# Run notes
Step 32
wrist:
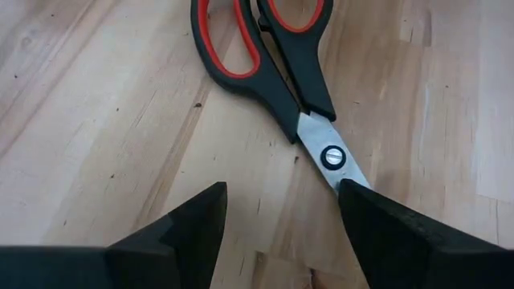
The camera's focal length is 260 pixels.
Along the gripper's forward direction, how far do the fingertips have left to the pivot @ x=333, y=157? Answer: 7 millimetres
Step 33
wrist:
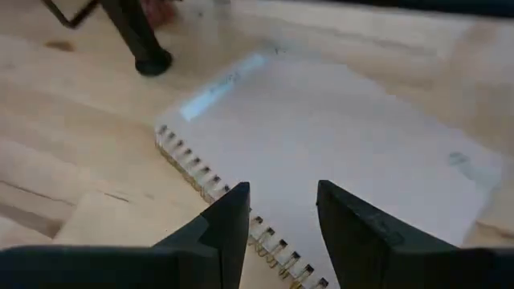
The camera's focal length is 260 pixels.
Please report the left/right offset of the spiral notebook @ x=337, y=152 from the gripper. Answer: right 39 millimetres
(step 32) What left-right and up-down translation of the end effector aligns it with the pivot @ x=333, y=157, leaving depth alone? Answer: right 22 millimetres, then up 12 millimetres
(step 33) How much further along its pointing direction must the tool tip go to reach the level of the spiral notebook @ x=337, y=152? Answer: 56 millimetres
